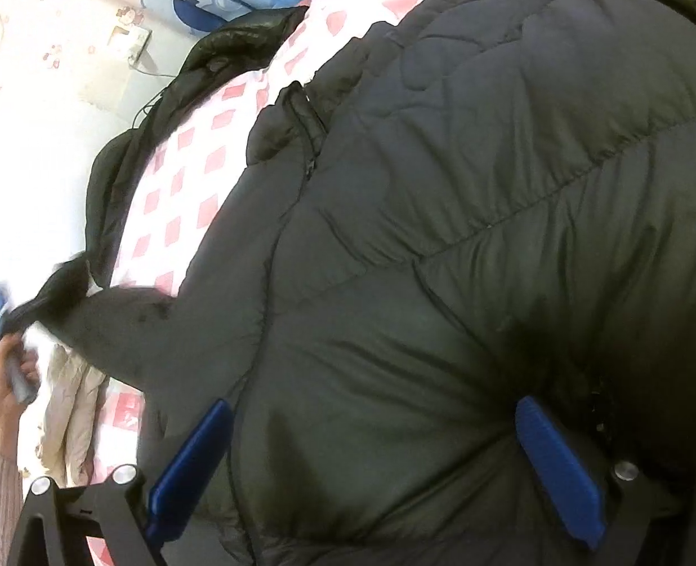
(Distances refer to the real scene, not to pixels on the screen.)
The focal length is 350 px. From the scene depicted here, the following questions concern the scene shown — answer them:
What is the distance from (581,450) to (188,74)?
1005mm

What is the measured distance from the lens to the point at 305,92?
1.131ft

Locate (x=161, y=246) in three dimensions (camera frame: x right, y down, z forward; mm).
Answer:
(-381, -78, 630)

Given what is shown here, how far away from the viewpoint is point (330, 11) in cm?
51.2

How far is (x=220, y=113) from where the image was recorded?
2.223 ft

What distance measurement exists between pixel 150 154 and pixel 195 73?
0.785 feet

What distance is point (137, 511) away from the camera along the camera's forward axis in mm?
56

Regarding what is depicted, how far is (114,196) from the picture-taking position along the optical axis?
703 millimetres

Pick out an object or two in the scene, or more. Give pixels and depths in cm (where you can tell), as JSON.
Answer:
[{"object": "wall socket", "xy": [132, 41]}, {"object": "large black puffer jacket", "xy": [513, 241]}, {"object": "red-and-white checked bed cover", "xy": [185, 190], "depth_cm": 63.9}]

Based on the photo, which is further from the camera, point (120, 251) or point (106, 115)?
point (106, 115)

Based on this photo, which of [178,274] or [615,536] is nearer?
[615,536]

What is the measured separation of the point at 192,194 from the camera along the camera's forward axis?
2.051 feet

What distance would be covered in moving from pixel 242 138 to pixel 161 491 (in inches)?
26.07

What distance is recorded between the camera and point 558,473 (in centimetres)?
7.0

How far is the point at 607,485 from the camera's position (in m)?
0.052

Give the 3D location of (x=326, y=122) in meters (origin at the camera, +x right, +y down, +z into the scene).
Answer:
(-0.025, -0.170, 0.338)

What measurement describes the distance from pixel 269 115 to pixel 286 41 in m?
0.431

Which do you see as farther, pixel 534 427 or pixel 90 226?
pixel 90 226
